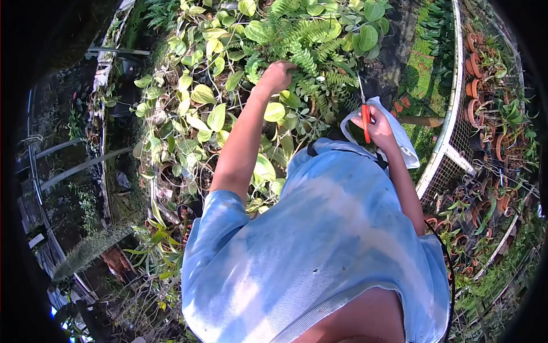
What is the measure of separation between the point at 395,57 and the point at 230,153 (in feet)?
4.639

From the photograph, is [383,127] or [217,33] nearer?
[383,127]

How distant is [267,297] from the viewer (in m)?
0.154

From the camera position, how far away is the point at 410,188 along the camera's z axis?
35.3cm

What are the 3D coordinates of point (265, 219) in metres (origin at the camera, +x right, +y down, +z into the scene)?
(-0.029, 0.069, 0.271)

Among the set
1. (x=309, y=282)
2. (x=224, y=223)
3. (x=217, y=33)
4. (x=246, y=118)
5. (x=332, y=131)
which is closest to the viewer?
(x=309, y=282)

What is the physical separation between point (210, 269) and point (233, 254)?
0.039m

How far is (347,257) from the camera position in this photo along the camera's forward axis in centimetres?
16.8

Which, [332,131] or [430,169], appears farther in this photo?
[332,131]

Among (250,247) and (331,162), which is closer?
(250,247)

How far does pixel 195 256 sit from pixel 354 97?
1263 mm

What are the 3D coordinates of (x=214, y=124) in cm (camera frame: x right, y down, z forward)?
(-27.3, -19.9, 63.4)

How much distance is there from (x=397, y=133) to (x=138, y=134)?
2835mm

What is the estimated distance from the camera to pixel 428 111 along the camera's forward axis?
1013 mm

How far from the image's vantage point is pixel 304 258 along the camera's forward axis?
177mm

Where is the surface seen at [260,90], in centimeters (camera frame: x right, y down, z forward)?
(-5.8, -20.4, 38.5)

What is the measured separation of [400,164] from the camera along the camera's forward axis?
0.371 metres

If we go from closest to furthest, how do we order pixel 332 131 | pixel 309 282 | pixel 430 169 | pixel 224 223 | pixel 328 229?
pixel 309 282 < pixel 328 229 < pixel 224 223 < pixel 430 169 < pixel 332 131

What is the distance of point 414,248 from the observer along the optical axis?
0.658 feet

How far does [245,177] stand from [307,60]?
0.391m

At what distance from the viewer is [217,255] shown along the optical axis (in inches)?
8.16

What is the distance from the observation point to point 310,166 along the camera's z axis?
409 millimetres

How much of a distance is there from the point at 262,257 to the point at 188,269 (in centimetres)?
11.2
